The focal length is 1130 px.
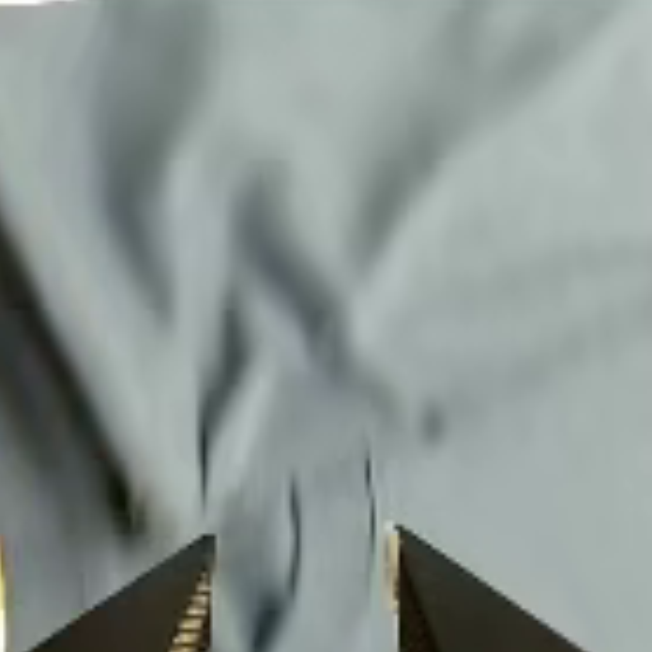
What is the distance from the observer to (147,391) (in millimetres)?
275

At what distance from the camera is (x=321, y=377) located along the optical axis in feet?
0.972

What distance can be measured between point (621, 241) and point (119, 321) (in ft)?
0.509

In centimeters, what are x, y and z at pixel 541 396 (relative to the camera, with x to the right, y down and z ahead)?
(6.3, 2.1, 33.0)

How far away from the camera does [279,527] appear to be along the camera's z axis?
294 mm

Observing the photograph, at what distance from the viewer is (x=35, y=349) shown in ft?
0.858

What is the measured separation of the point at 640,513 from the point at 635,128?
0.386 ft

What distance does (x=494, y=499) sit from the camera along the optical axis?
32.5cm

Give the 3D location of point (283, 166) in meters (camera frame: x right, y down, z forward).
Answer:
(-0.011, -0.040, 0.287)

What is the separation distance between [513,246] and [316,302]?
6.4cm

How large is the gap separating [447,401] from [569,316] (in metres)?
0.047

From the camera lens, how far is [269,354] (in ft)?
0.948

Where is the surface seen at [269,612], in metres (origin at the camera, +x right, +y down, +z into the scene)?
(-0.015, 0.076, 0.294)

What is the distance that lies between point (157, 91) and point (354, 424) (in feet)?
0.328

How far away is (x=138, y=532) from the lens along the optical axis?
277 mm

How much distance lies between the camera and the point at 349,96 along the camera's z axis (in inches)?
11.58

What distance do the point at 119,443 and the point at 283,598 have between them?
0.063 meters

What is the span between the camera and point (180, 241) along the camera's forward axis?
27.6 centimetres
